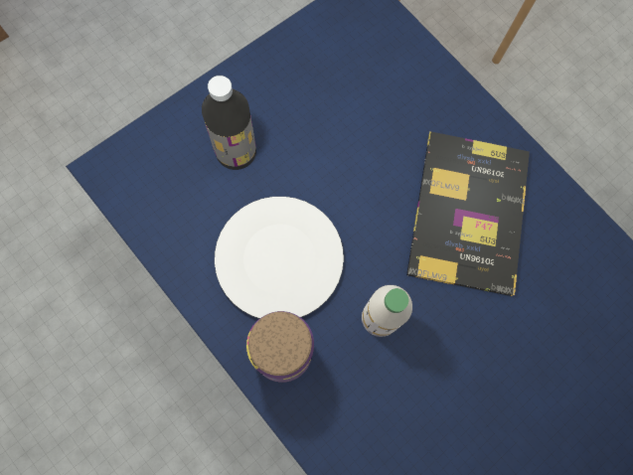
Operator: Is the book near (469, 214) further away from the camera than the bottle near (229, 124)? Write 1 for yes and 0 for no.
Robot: 1
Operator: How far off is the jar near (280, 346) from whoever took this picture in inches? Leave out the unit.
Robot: 28.8
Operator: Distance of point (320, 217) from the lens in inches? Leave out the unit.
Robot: 35.9
